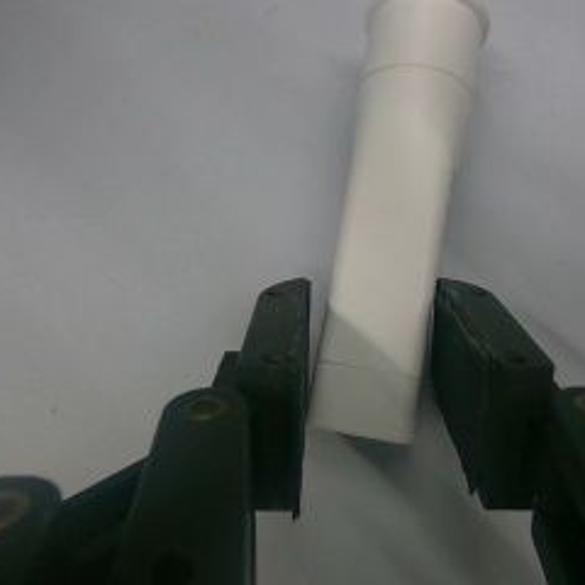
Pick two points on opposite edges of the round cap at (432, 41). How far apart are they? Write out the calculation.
Real size ≈ 2.2 cm
Edge pixels: (370, 38), (482, 44)
Size in pixels = √((482 − 370)² + (44 − 38)²) = 112 px
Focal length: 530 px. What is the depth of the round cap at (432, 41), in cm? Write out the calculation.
Depth = focal length × real size ÷ size in pixels = 530 × 2.2 ÷ 112 = 10.4 cm
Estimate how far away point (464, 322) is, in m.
0.080
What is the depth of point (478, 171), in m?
0.119
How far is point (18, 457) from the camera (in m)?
0.119
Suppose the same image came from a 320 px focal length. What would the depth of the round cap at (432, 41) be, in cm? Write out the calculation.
Depth = focal length × real size ÷ size in pixels = 320 × 2.2 ÷ 112 = 6.3 cm
